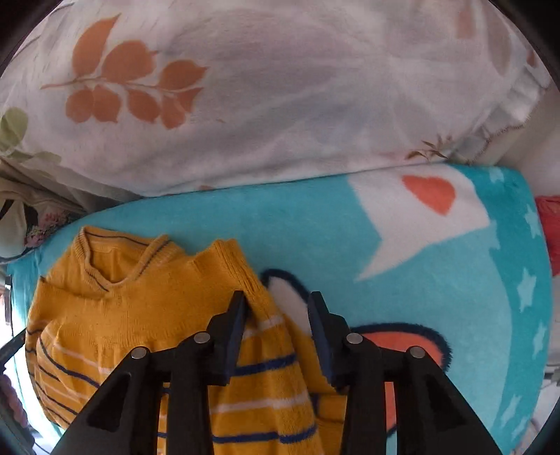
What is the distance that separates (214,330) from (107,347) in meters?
0.110

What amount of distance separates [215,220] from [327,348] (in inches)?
4.37

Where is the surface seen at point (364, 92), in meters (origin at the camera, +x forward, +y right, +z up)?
(0.077, 0.041, 0.069)

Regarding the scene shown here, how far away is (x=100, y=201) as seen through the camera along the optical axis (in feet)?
0.556

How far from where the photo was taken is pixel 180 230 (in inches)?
5.84

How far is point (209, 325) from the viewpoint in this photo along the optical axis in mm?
86

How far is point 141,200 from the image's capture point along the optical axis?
0.530 ft

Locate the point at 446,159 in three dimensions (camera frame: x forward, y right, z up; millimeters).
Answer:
(140, 155, 73)

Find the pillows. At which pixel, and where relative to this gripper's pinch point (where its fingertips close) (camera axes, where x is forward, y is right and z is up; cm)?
(280, 105), offset (-4.3, 0.1, 10.0)

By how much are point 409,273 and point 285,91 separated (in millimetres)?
127

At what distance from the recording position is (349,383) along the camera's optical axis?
6.1 cm

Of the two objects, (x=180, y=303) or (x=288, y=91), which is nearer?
(x=288, y=91)

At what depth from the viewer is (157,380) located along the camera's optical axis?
0.061 m

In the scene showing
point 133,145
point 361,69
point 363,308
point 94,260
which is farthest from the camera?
point 94,260

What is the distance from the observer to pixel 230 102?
0.265ft

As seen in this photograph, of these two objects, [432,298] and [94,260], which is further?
[94,260]

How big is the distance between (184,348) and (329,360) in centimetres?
5.4

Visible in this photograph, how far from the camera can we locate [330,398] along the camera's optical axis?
0.099 metres
